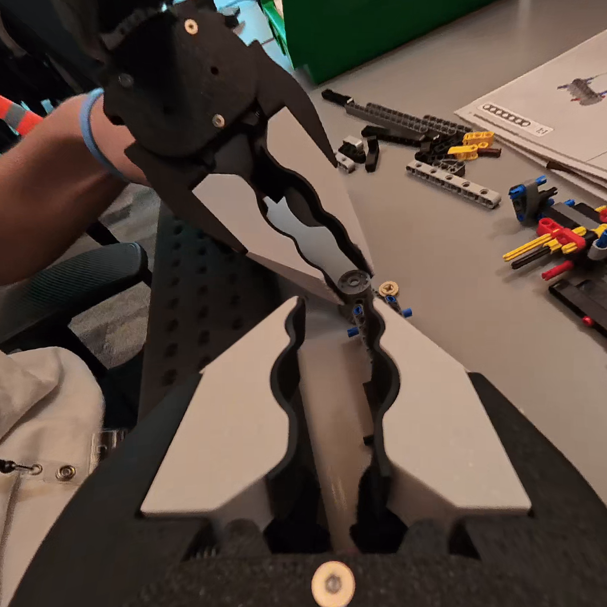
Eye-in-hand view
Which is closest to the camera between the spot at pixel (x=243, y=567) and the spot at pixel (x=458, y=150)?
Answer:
spot at pixel (x=243, y=567)
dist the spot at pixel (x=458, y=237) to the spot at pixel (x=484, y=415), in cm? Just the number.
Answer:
19.1
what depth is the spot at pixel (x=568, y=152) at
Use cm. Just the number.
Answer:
24.0
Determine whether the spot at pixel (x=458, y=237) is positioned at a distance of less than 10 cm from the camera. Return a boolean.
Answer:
false
